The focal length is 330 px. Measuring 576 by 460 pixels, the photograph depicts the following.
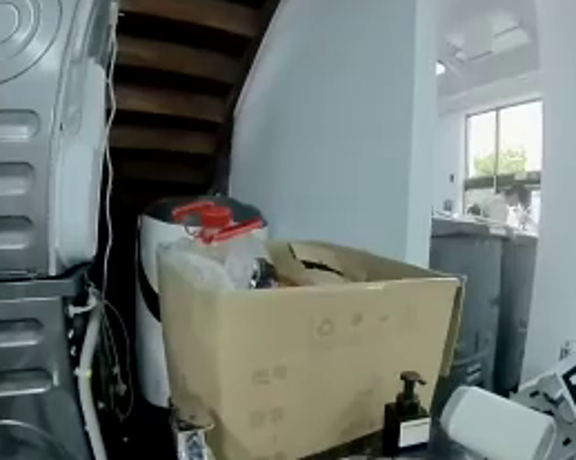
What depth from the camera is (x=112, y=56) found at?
1029mm

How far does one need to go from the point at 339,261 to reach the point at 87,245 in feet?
2.257

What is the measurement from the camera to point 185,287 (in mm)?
554

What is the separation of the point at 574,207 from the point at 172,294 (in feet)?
4.834

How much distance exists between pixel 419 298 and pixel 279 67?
4.824 feet

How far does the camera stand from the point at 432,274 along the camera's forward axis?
72.8 centimetres

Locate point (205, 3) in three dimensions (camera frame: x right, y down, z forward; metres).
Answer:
(-0.424, -1.084, 1.535)

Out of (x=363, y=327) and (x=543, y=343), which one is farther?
(x=543, y=343)

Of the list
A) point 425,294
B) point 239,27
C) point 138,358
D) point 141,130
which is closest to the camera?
point 425,294

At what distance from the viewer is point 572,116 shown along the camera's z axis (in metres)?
1.109

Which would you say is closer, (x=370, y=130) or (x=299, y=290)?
(x=299, y=290)

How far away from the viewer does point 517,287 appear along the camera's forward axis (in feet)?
4.319

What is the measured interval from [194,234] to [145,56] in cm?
136.4

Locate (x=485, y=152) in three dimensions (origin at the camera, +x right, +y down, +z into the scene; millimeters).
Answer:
(2654, -1177, 4129)

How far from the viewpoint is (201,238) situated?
71.9 centimetres

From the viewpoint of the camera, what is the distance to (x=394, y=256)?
0.909m

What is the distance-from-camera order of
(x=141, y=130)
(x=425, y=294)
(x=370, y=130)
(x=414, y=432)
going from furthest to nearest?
(x=141, y=130)
(x=370, y=130)
(x=425, y=294)
(x=414, y=432)

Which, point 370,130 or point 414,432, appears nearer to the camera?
point 414,432

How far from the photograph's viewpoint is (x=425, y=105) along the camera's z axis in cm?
89.9

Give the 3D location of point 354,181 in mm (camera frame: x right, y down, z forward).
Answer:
(214, -164, 1094)

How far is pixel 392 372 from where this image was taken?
59.0 centimetres

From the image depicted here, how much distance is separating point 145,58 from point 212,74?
34.7 cm

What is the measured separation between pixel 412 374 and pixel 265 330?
289mm
